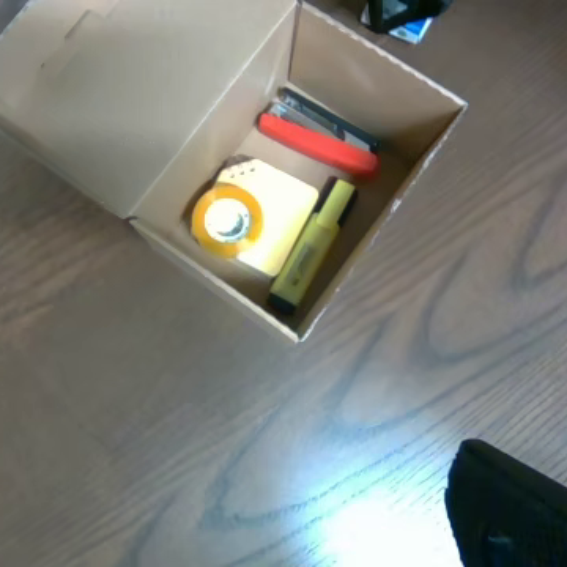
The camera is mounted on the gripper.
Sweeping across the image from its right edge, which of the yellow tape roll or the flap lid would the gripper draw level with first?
The yellow tape roll
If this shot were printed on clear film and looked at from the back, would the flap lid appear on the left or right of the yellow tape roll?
Right
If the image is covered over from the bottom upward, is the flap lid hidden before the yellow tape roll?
No
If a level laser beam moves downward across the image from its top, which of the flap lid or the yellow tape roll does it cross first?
The flap lid
